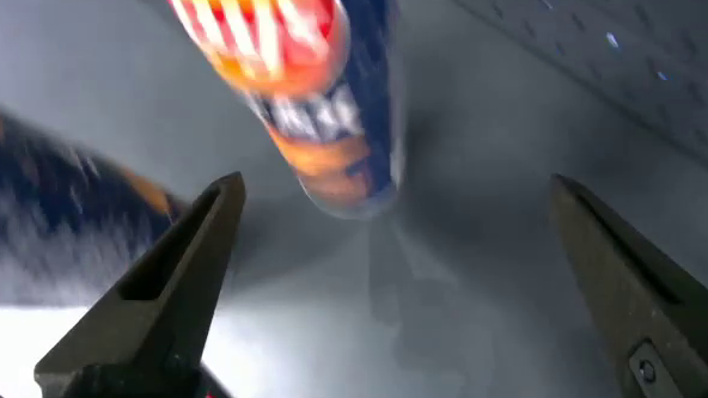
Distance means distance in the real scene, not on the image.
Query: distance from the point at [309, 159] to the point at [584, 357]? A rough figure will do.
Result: Close to 18 cm.
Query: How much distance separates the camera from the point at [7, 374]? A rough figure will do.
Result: It's 23 cm away.
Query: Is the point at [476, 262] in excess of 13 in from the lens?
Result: Nope.
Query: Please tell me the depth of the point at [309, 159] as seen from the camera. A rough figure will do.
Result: The point at [309, 159] sits about 15 cm away.
